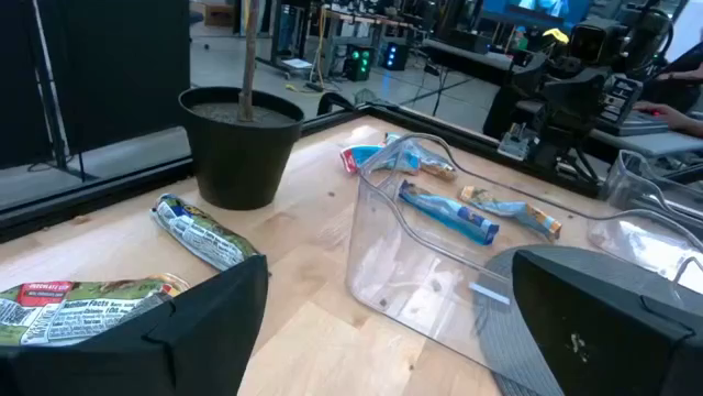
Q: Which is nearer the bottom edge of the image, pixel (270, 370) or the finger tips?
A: Pixel (270, 370) is closer to the bottom edge than the finger tips.
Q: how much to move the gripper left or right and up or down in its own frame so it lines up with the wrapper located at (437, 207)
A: You'd move 0.091 m right and 0.102 m down.
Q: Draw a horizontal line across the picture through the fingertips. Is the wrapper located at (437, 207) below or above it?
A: In the picture, the wrapper located at (437, 207) is above the fingertips.
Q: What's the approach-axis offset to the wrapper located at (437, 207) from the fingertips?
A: 0.317 m in the pointing direction.
